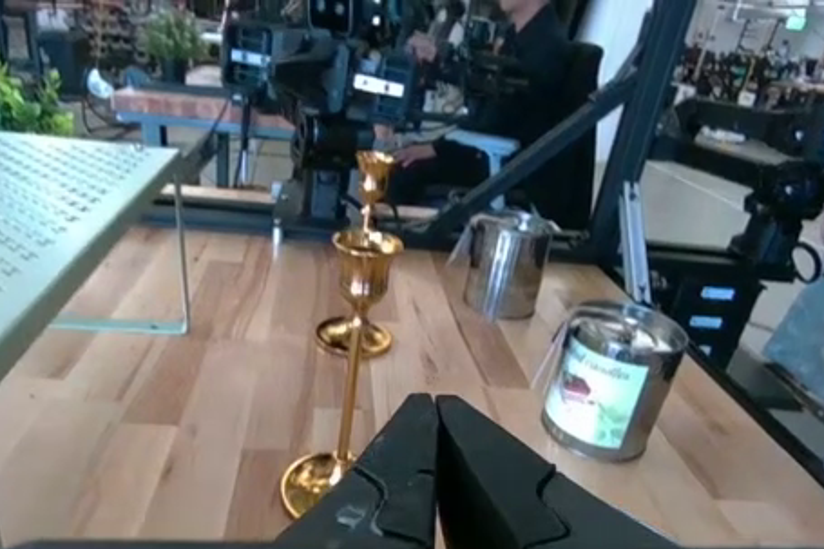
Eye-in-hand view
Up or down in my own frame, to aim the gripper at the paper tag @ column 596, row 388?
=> Down.
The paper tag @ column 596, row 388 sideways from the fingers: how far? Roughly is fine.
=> 13 cm to the right.
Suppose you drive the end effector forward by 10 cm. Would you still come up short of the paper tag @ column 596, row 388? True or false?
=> True.
